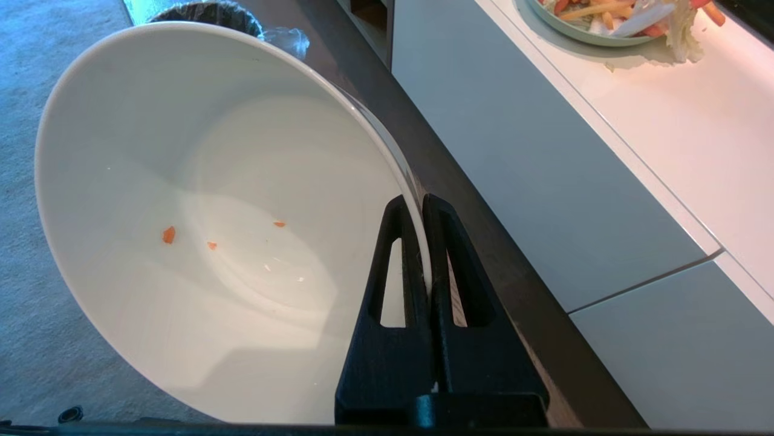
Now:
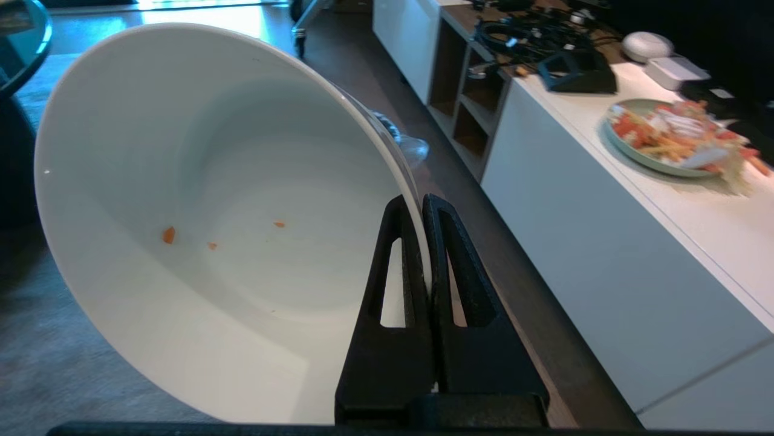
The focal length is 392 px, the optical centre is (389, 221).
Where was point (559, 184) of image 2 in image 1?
[471, 71]
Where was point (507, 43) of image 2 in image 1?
out of view
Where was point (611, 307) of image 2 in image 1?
[539, 215]
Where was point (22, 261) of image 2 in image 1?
out of view
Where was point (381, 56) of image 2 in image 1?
out of view
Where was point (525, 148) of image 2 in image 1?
[428, 23]
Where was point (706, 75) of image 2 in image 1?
out of view
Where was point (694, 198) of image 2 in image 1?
[631, 76]
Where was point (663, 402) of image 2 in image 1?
[592, 306]
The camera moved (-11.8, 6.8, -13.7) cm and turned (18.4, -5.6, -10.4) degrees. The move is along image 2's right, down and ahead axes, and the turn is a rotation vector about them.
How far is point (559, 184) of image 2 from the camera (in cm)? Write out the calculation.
Match in image 1: (471, 71)
Lens distortion: small
Without the rotation = (471, 71) rotated by (-18.4, 5.6, 10.4) degrees = (520, 221)
Disparity in x = 520 - 559 = -39 px
Pixels from centre = 520 - 389 = 131 px
Depth = (focal length × move right - pixels from centre × move ahead) / disparity = (392 × (-11.8) - 131 × (-13.7)) / (-39) = (-4625.6 - (-1794.7)) / (-39) = -2830.9 / (-39) = 72.6 cm
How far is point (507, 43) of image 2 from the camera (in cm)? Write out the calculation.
Match in image 1: out of view, so can't triangulate
Depth ≈ 83.0 cm
